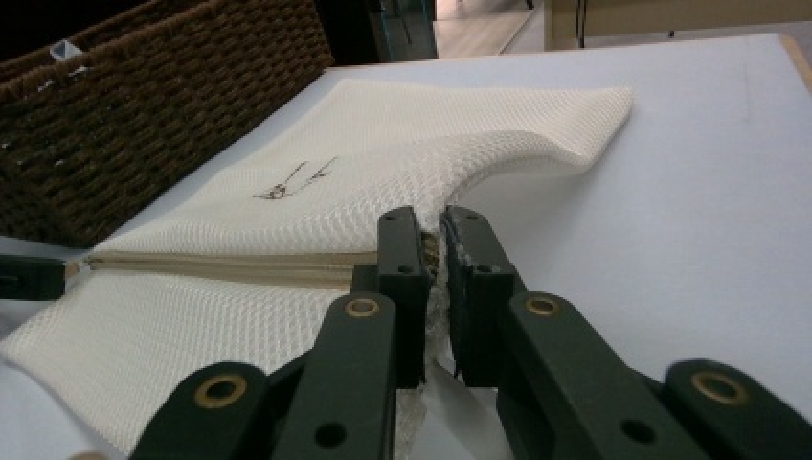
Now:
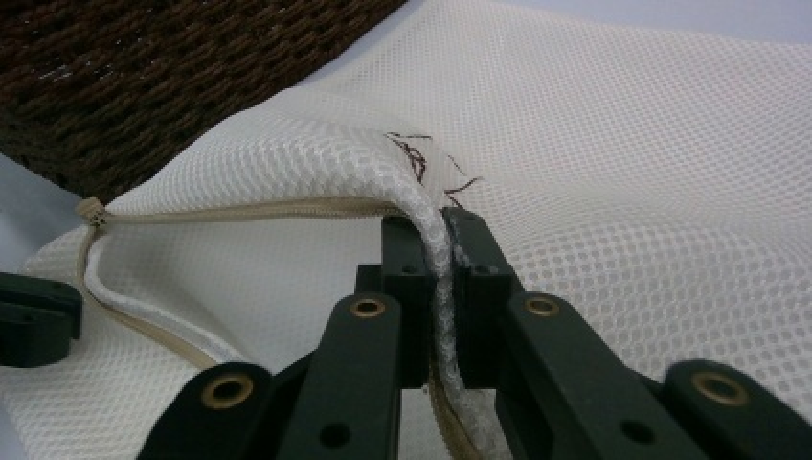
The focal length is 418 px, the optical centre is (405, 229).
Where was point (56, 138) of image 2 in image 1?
[44, 194]
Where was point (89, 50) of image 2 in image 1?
[68, 135]
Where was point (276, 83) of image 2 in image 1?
[205, 152]
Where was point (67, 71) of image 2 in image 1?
[54, 149]
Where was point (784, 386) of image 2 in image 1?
hidden
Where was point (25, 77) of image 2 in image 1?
[26, 154]
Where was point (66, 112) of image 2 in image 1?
[51, 176]
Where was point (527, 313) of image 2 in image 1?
on the gripper
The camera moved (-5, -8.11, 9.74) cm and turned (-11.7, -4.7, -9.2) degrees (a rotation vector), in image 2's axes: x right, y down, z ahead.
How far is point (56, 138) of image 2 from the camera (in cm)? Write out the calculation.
Same point in image 1: (44, 194)
Lens distortion: small
Corrected for the turn = (44, 194) rotated by (11.7, 4.7, 9.2) degrees = (100, 56)
Disparity in y = 56 - 138 = -82 px
Pixels from centre = 56 - 229 = -173 px
Depth = (focal length · move down - pixels from centre · move ahead) / disparity = (418 · (-8.11) - (-173) · 9.74) / (-82) = (-3389.98 - (-1685.02)) / (-82) = -1704.96 / (-82) = 20.8 cm
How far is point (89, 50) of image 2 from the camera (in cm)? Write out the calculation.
Same point in image 1: (68, 135)
Lens distortion: small
Corrected for the turn = (68, 135) rotated by (11.7, 4.7, 9.2) degrees = (123, -4)
Disparity in y = -4 - 50 = -54 px
Pixels from centre = -4 - 229 = -233 px
Depth = (focal length · move down - pixels from centre · move ahead) / disparity = (418 · (-8.11) - (-233) · 9.74) / (-54) = (-3389.98 - (-2269.42)) / (-54) = -1120.56 / (-54) = 20.8 cm
